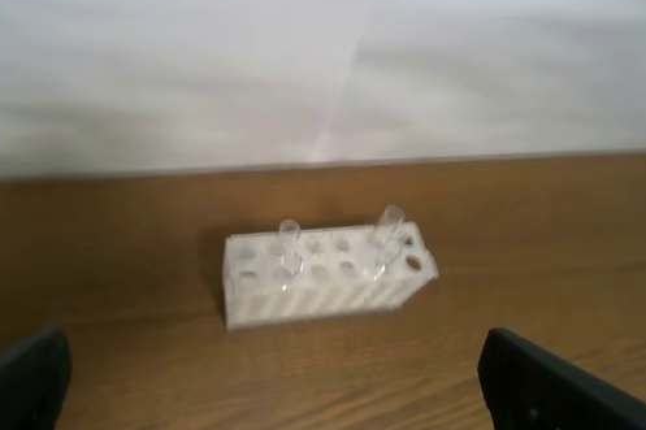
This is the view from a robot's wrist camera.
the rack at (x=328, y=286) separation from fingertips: 11 inches
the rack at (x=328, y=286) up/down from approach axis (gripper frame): down by 6 inches
